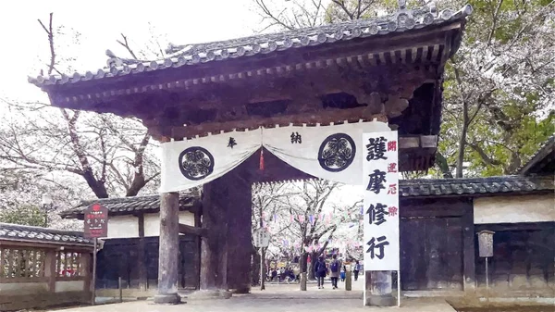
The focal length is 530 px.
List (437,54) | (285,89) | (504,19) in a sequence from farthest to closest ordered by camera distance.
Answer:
(504,19) > (285,89) > (437,54)

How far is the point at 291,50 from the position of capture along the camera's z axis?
8023mm

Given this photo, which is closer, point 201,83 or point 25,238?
point 201,83

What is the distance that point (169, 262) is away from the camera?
9.80 meters

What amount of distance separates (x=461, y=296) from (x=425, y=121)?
12.2 feet

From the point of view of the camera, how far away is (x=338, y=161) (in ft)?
29.1

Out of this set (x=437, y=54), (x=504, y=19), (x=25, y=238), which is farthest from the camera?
(x=504, y=19)

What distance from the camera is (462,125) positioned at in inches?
797

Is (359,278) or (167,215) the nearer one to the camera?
(167,215)

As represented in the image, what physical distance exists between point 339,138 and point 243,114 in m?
1.94

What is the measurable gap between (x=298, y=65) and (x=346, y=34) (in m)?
0.97

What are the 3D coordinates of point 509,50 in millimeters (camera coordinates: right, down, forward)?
(7712, -3510, 17703)

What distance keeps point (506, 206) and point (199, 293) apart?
21.9 ft

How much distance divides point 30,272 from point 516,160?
16.2 metres

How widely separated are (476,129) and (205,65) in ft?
53.9

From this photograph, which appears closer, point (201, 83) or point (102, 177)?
point (201, 83)

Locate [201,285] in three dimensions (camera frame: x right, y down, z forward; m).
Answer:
(-1.60, 2.72, 11.16)

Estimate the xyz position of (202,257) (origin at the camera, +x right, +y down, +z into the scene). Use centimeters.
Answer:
(-160, 217, 1132)

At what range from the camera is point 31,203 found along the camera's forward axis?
20234 mm

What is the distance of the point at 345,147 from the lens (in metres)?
8.87

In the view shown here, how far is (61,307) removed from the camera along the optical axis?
12688 millimetres

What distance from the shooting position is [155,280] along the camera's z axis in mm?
13312

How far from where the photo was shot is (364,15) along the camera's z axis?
23516mm
